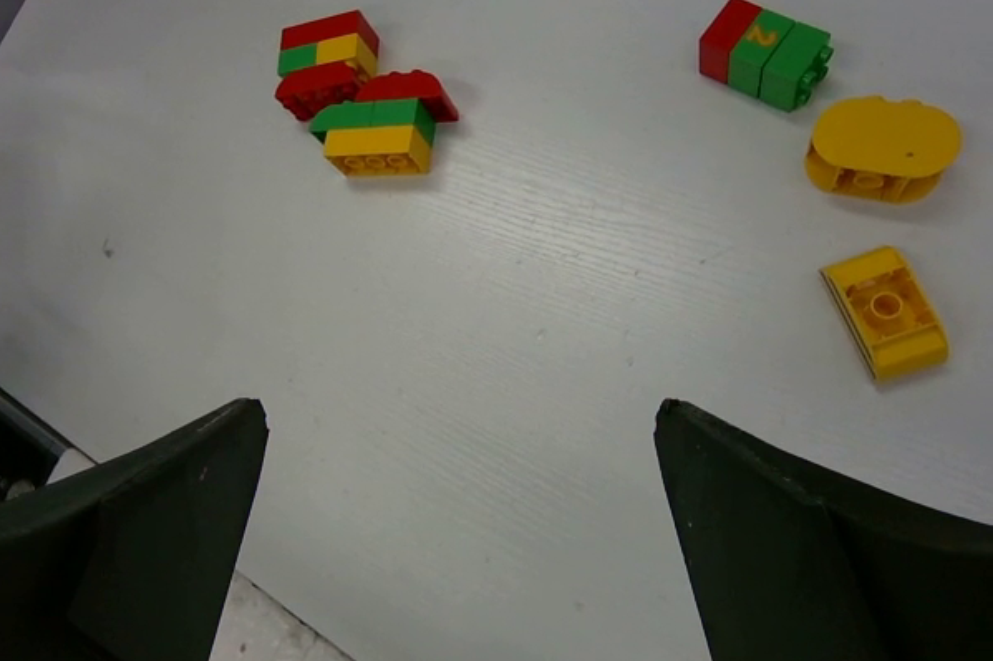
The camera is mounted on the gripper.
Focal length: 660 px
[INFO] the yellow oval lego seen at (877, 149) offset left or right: 20.2 centimetres to the right
